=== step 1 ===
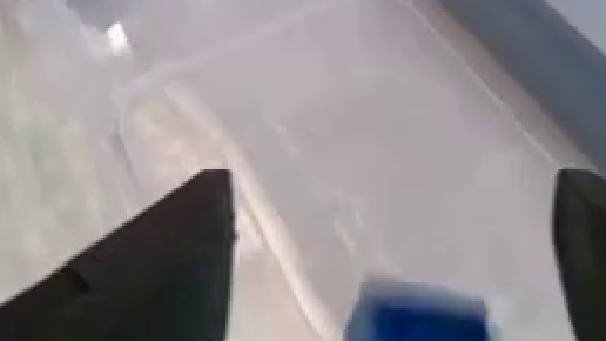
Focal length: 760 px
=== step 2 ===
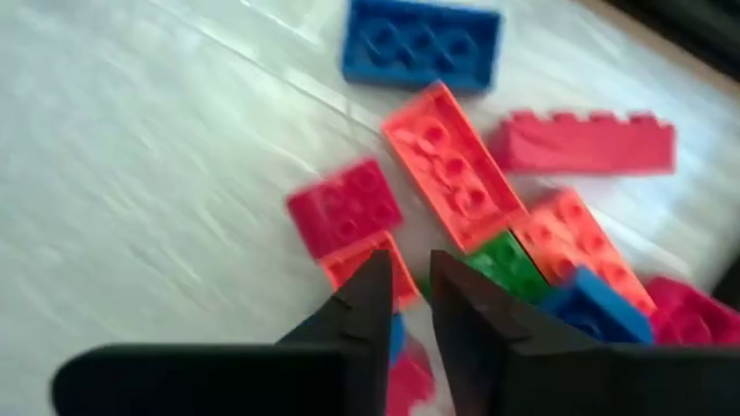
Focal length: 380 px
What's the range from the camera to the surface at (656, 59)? roughly 17.1 centimetres
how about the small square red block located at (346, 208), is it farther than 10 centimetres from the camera yes
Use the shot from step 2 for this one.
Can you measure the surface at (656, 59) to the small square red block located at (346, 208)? roughly 15.8 centimetres
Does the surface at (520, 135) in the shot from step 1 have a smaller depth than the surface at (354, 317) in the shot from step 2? no
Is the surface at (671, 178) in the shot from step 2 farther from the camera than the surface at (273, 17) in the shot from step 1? no
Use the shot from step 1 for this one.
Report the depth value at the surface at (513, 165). roughly 24.9 centimetres
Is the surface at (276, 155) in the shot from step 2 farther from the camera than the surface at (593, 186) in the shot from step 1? yes
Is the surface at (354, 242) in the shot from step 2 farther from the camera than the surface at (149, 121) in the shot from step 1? no
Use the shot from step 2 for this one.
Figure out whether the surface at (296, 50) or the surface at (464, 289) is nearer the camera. the surface at (464, 289)
